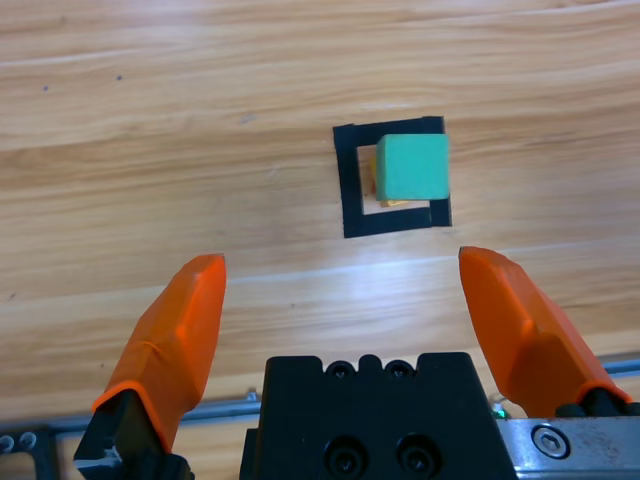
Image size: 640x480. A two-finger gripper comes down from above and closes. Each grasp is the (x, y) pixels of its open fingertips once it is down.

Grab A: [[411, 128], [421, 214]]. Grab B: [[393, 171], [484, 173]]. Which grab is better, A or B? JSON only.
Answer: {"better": "A", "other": "finger_hits_object"}

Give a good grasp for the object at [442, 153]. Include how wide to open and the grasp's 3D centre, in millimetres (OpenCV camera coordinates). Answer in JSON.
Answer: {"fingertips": [[372, 134], [441, 206]], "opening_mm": 81, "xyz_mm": [72, -59, 320]}

